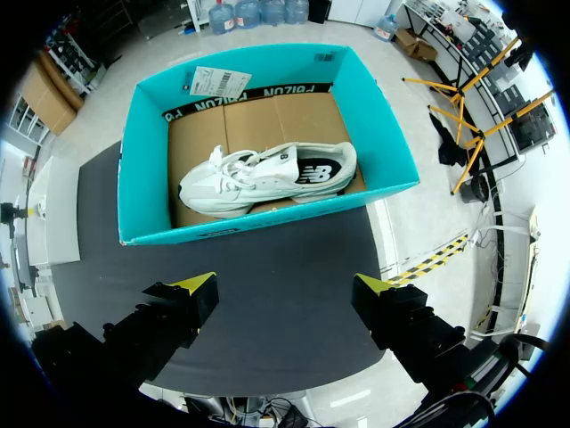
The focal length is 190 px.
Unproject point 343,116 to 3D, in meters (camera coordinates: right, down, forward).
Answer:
(0.125, -0.206, 0.364)

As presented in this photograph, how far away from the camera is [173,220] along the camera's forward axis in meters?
0.322

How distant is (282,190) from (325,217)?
0.135 metres

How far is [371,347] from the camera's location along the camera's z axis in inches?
12.40

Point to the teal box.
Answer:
(143, 187)

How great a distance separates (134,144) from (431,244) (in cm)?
172.6

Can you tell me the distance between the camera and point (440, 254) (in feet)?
3.760

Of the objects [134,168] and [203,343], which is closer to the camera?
[134,168]

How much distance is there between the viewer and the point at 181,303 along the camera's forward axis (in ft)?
0.214

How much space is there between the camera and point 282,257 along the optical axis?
1.092 feet

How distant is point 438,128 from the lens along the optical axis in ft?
4.290

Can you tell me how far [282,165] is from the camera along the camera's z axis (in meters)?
0.234

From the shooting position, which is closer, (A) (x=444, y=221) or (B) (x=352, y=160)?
(B) (x=352, y=160)

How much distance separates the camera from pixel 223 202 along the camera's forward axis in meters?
0.273

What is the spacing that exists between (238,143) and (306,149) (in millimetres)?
154

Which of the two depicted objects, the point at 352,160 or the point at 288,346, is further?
the point at 288,346

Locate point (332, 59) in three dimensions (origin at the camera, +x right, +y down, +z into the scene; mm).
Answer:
(90, -293, 272)

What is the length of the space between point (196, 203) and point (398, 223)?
1.291 meters
